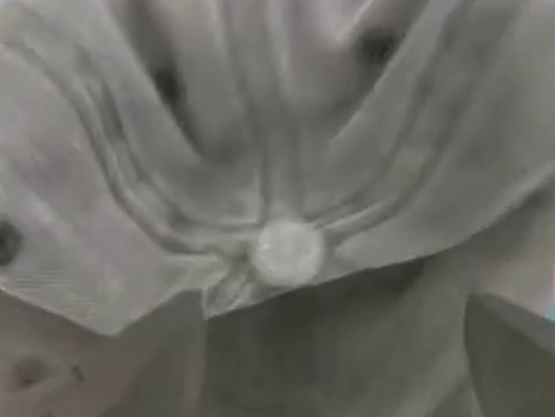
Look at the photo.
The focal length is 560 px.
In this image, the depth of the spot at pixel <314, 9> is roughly 136 millimetres.
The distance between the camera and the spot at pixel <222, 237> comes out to 137 millimetres.
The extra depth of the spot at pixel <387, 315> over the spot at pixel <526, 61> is 22 millimetres.
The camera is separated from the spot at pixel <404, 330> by 140 millimetres.
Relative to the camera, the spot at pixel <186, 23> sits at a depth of 138 millimetres.
